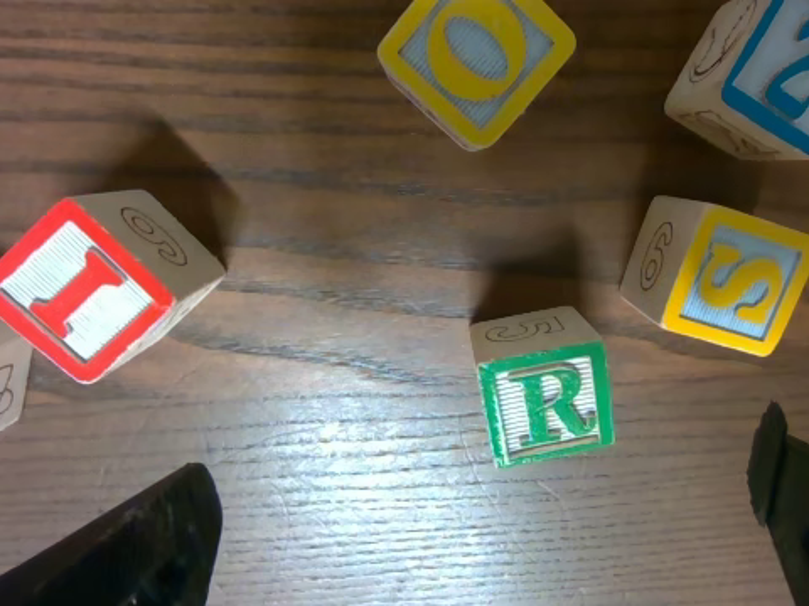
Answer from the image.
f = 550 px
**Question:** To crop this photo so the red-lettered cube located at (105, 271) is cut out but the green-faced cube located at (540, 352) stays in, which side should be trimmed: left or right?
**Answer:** left

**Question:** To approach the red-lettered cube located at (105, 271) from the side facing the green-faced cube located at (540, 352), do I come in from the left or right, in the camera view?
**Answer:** right

